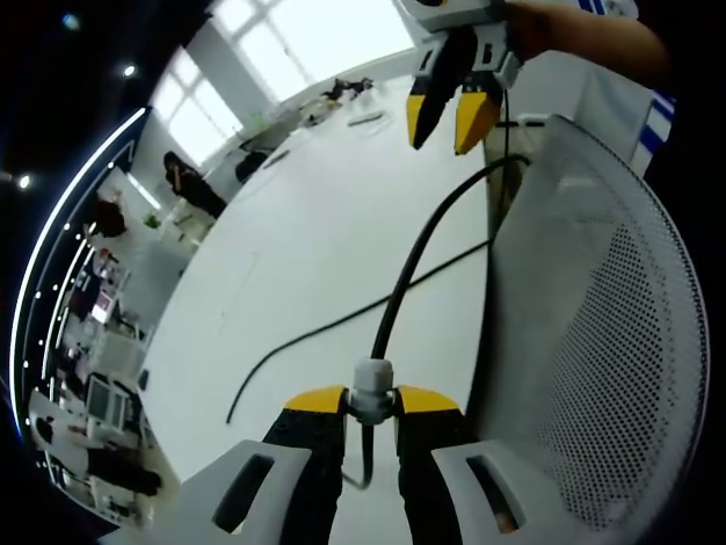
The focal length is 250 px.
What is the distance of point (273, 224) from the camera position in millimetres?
708

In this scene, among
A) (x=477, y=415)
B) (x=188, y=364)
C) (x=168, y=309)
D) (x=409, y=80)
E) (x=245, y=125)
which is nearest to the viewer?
(x=477, y=415)

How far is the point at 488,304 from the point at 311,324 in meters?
0.291

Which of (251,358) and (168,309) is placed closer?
(251,358)

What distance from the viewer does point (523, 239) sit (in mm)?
238

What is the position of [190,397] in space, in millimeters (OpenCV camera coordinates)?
(-444, 314, 454)

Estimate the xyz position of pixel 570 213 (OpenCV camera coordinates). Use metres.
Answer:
(0.181, -0.053, 0.155)

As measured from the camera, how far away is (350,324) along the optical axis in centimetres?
38.2

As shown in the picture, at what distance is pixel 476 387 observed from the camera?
261 millimetres

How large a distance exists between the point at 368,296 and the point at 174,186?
281.3 centimetres

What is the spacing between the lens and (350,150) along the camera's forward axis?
78.5 centimetres

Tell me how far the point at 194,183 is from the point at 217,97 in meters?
1.131

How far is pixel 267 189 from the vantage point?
0.933 meters

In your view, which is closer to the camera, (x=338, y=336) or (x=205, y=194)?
(x=338, y=336)

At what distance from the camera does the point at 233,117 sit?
226.7cm

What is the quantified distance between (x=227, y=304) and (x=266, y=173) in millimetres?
797

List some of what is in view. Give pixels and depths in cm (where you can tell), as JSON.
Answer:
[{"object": "gland", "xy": [371, 384], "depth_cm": 10.5}, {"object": "chair", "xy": [597, 322]}]

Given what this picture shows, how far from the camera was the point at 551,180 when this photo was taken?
0.568 feet
